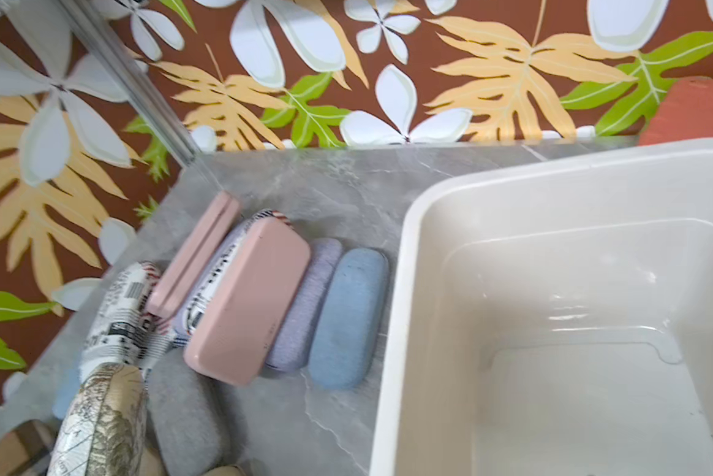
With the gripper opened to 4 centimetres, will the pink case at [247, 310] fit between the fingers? No.
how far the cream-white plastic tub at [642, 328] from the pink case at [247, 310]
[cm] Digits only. 37.8
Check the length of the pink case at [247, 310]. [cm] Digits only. 16.3
